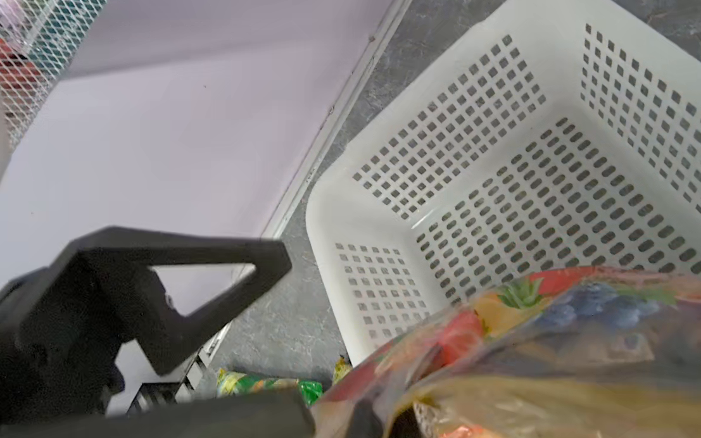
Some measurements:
> how far away is the basket at pixel [620, 210] from the spot at [378, 159]
181 mm
> Find the distance between the basket at pixel [620, 210] and the camera.
302 mm
> So how far away from us is the spot at [220, 65] in this picture?
472 mm
> How far off is the spot at [695, 183] from whoever took this picture?
246 mm
> Is it the spot at [378, 159] or the spot at [106, 125] that's farther from the camera?
The spot at [106, 125]
> Check the photo: how much farther is the spot at [248, 371] than the spot at [362, 243]?
143 mm
> What is the depth value of the spot at [344, 65]?
568 mm
> Measure the spot at [248, 371] to the spot at [106, 125], straight line.
279 mm
